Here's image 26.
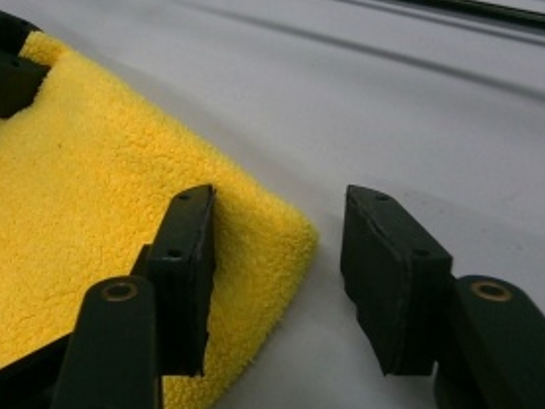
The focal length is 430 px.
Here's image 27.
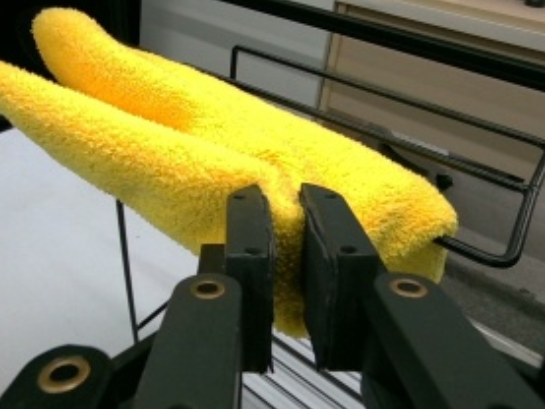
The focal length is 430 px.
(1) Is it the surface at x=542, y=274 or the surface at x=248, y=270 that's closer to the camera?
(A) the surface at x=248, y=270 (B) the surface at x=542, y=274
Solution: (A) the surface at x=248, y=270
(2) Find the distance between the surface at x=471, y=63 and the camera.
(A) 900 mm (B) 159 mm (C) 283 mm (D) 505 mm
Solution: (A) 900 mm
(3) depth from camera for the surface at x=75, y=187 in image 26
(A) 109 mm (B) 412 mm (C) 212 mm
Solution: (A) 109 mm
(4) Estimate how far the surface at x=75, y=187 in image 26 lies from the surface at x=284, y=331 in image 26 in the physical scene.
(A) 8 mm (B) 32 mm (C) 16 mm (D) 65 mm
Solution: (D) 65 mm
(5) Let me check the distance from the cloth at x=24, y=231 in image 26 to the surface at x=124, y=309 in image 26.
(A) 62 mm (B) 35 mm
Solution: (A) 62 mm
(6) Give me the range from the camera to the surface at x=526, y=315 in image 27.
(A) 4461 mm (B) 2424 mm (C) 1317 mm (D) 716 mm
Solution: (C) 1317 mm
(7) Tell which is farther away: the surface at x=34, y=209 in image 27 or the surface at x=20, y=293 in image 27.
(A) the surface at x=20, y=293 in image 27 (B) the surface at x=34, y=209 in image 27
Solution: (B) the surface at x=34, y=209 in image 27
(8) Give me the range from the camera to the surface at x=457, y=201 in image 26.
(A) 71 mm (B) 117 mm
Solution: (B) 117 mm
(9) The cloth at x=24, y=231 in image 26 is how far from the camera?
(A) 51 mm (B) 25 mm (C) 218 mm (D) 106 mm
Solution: (D) 106 mm
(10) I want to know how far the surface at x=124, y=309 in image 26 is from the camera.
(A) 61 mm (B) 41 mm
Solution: (A) 61 mm
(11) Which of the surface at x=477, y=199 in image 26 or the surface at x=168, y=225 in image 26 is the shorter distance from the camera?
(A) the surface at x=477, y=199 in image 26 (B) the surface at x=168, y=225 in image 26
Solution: (B) the surface at x=168, y=225 in image 26
